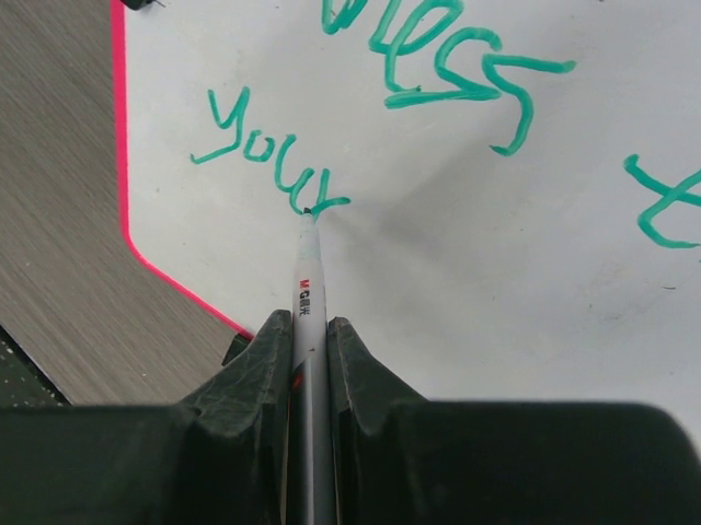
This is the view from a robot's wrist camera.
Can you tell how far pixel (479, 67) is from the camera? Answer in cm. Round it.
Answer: about 13 cm
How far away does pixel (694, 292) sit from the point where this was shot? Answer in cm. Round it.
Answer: about 15 cm
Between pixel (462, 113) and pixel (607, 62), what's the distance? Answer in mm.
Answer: about 38 mm
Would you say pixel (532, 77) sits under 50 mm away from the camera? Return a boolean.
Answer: false
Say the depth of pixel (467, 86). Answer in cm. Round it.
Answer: about 14 cm
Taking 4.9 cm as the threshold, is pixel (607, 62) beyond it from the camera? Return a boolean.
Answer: true
